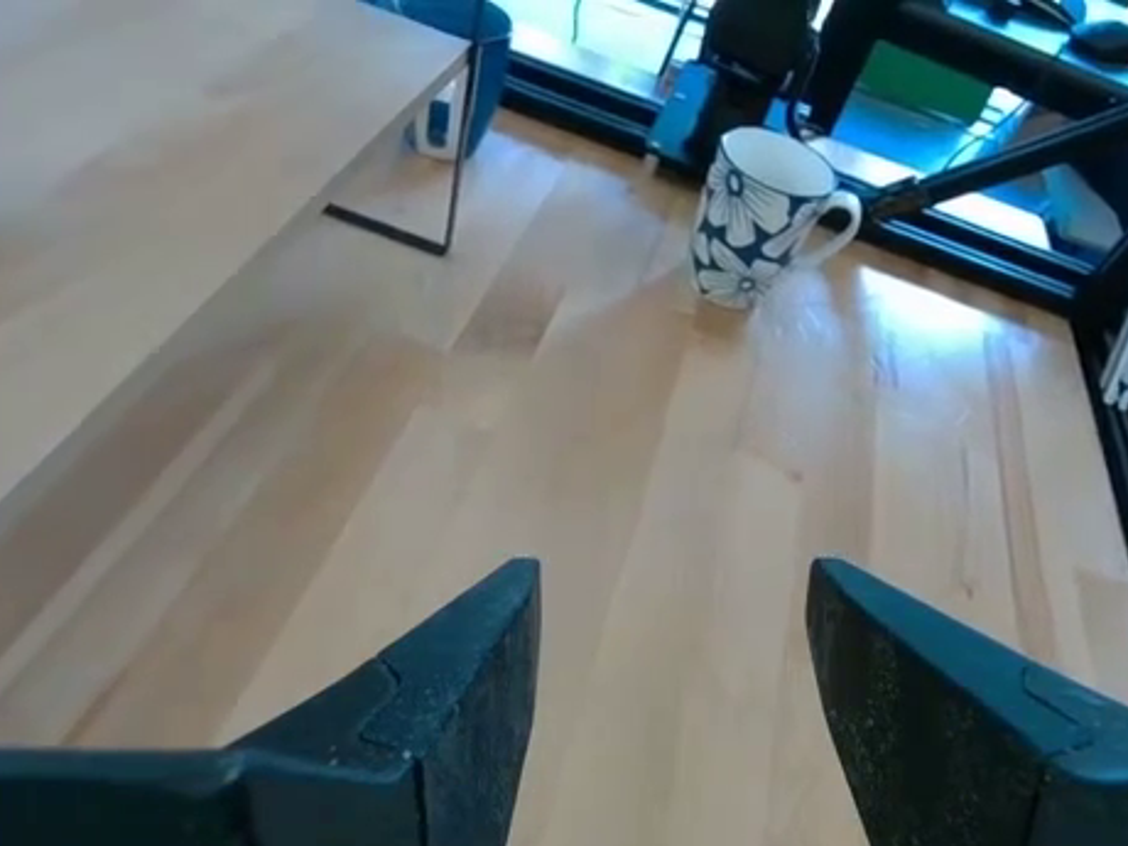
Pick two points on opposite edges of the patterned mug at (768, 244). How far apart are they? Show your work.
Real size ≈ 12.1 cm
Opposite edges: (747, 308), (801, 145)
Apparent size = √((801 − 747)² + (308 − 145)²) = 172 px
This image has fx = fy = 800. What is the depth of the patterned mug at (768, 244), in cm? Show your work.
Depth = focal length × real size / apparent size = 800 × 12.1 / 172 = 56.3 cm
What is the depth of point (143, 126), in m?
0.335
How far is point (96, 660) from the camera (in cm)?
33.4
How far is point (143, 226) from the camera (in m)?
0.293
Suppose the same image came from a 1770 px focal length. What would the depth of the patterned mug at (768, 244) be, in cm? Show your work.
Depth = focal length × real size / apparent size = 1770 × 12.1 / 172 = 124.5 cm
